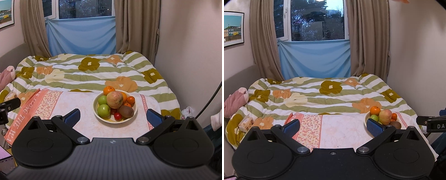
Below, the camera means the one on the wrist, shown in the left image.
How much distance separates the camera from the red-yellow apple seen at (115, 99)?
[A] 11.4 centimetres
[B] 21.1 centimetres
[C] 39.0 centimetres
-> [C] 39.0 centimetres
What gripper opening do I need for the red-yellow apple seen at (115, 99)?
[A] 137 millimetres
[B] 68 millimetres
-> [B] 68 millimetres
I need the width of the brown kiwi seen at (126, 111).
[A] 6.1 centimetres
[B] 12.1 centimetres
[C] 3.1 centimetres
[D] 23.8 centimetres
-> [A] 6.1 centimetres
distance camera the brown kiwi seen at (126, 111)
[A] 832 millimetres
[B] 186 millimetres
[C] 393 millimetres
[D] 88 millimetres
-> [C] 393 millimetres
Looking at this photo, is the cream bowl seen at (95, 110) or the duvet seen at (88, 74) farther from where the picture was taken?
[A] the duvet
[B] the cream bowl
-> [A] the duvet
